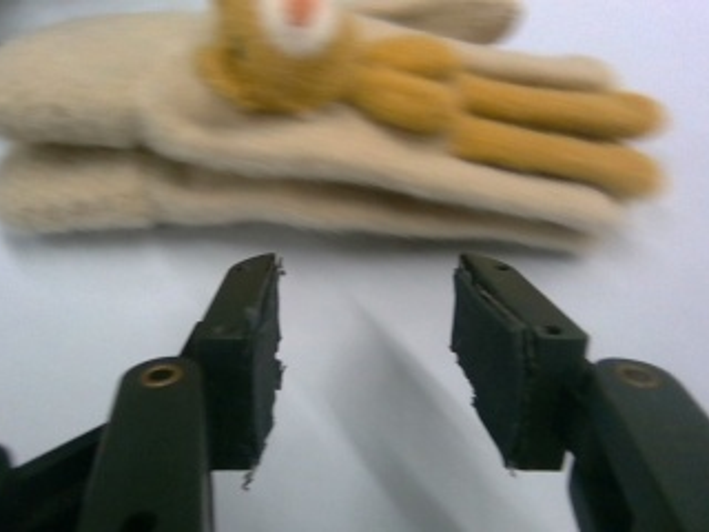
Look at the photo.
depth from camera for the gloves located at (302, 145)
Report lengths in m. 0.13 meters
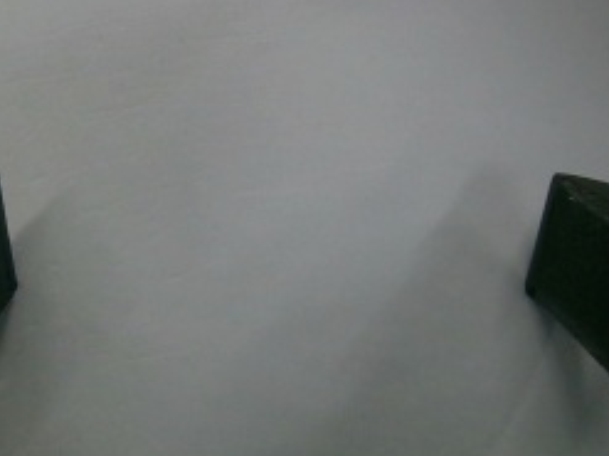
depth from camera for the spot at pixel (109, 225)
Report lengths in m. 0.10 meters
